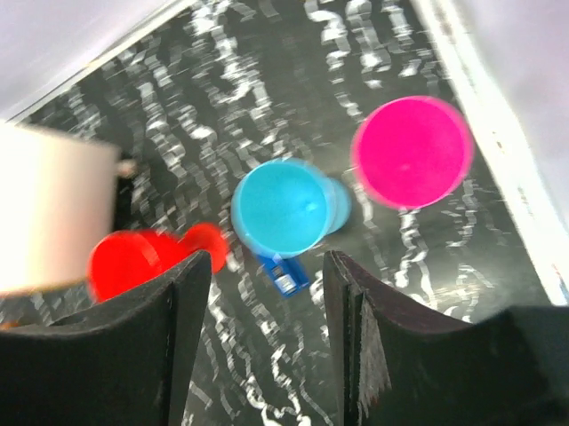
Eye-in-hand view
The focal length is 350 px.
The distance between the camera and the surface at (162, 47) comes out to 50.8 cm.
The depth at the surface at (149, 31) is 51.3 cm.
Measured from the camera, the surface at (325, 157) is 44.5 cm away.
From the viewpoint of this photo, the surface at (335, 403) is 45.5 cm away.
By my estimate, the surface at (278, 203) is 35.4 cm from the camera.
